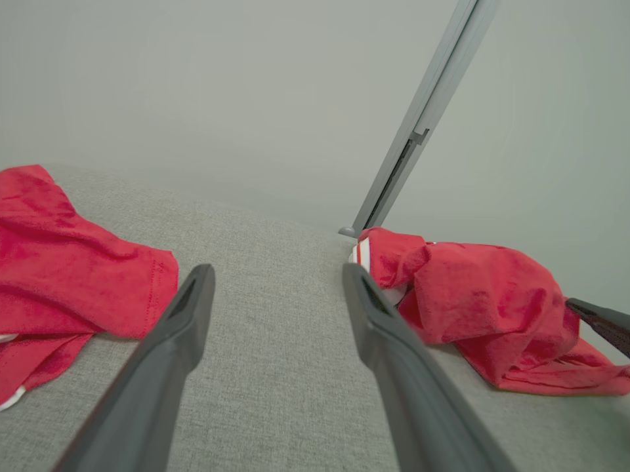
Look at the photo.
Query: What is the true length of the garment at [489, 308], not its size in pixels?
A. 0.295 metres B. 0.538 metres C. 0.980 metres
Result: A.
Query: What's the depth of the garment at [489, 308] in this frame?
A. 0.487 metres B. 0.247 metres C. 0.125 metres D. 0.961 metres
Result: B.
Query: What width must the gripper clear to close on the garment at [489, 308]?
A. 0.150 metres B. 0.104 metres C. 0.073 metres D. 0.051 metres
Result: B.
